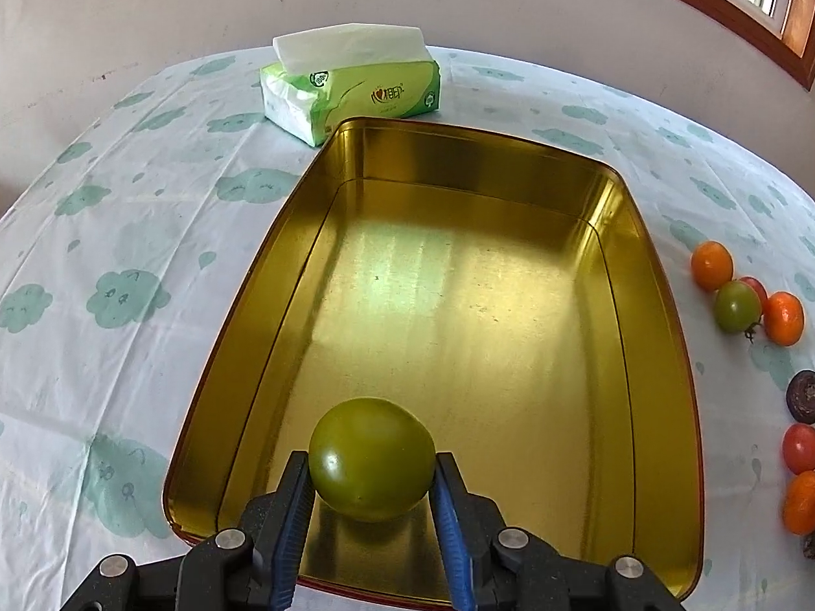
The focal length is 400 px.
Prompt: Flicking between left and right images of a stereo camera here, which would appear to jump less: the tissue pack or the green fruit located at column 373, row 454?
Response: The tissue pack.

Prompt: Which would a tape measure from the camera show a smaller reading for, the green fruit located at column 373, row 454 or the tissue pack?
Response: The green fruit.

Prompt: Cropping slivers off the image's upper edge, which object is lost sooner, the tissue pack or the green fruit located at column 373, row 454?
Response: The tissue pack.

